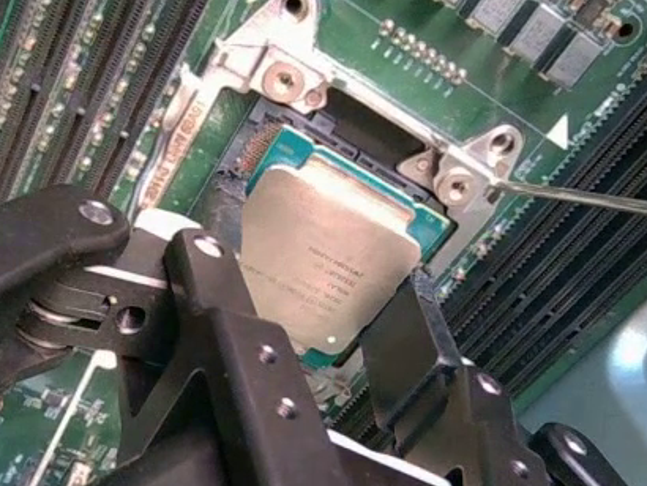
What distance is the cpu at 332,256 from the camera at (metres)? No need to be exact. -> The cpu at 332,256 sits about 0.15 metres away.
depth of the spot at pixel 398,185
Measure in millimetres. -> Close to 150 millimetres.
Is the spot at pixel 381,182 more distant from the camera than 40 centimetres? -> no
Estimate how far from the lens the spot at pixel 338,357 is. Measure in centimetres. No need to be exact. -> Its depth is about 17 centimetres.
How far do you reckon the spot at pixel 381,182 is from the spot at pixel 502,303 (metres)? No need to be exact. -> Close to 0.05 metres.
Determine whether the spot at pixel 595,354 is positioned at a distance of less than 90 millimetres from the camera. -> no
